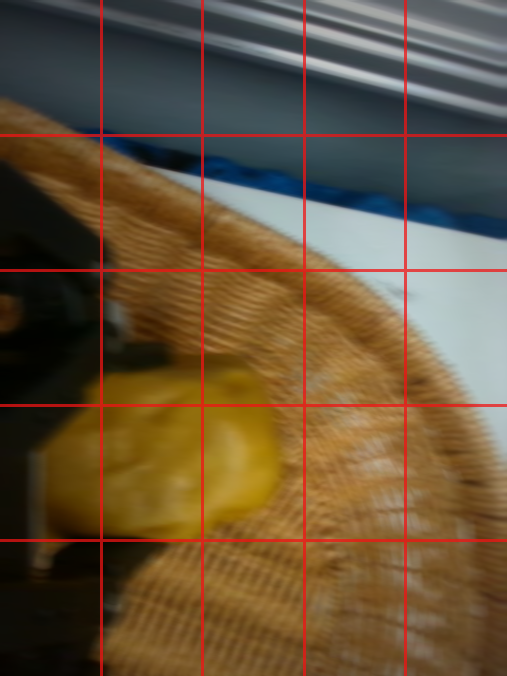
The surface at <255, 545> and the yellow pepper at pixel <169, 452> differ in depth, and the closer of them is the yellow pepper at pixel <169, 452>.
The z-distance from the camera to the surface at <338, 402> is 26.7 cm.
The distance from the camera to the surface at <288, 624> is 26.9 cm.
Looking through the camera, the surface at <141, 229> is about 24.5 cm away.
